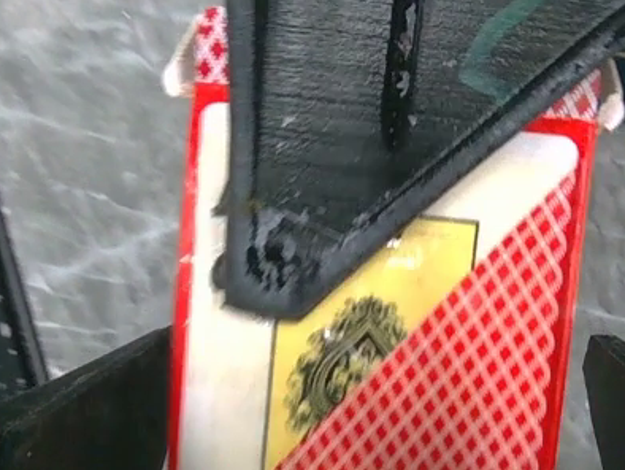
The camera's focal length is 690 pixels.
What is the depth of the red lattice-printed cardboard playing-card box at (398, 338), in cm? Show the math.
Physical size ≈ 6.4 cm
Endpoints: (175, 310), (565, 359)
Size in the image = sqrt((565 - 175)^2 + (359 - 310)^2) = 393 px
Distance from the camera = focal length * physical size / size in the image = 690 * 6.4 / 393 = 11.2 cm
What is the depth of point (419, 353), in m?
0.111
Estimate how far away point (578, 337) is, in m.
0.347
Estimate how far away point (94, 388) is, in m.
0.106
